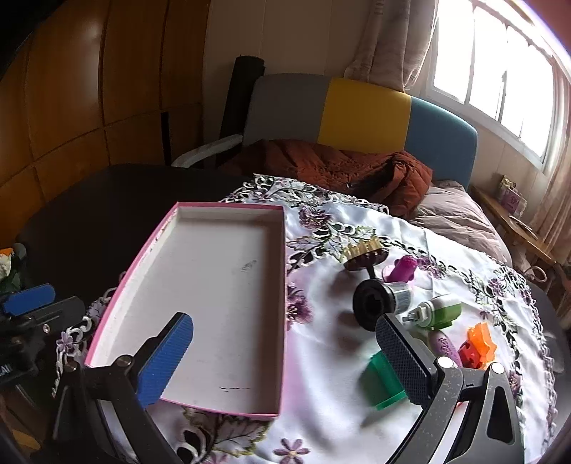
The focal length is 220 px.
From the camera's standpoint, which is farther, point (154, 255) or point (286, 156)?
point (286, 156)

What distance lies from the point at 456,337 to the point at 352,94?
38.09 inches

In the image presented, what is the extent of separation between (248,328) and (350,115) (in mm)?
930

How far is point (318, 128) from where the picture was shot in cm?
85.5

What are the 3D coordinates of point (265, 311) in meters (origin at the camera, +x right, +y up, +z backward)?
(-0.021, -0.068, -0.235)

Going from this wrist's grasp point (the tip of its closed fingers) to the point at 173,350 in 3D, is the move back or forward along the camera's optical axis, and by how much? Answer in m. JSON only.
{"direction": "back", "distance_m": 0.046}

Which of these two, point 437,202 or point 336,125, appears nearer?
point 437,202

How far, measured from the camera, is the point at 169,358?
0.260ft

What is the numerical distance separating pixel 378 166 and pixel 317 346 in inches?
26.08

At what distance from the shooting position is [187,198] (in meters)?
0.43

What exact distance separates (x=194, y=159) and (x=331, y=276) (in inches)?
27.82

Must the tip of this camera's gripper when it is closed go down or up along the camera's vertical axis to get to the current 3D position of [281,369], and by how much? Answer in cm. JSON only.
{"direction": "down", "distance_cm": 6.4}

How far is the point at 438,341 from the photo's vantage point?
0.641ft

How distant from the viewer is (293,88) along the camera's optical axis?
2.700 feet

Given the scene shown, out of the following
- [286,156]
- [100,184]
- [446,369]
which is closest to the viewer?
[446,369]

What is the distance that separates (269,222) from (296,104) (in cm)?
79.1

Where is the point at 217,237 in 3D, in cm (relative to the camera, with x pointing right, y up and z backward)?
(-10.2, 1.9, -32.6)

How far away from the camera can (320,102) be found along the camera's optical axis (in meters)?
0.81

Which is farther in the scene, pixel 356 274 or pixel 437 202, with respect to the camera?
pixel 437 202

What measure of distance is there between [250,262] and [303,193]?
235 millimetres

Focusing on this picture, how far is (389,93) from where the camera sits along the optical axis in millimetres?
702

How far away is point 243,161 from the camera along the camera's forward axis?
82.2 centimetres

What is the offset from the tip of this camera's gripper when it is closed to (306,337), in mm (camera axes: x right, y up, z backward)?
(21, -55, -86)

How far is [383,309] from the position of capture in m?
0.21

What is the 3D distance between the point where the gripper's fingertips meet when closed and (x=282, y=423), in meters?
0.11

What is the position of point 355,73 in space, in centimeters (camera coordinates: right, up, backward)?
(36.5, 90.1, -81.1)

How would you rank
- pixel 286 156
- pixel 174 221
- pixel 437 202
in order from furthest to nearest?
pixel 286 156
pixel 437 202
pixel 174 221
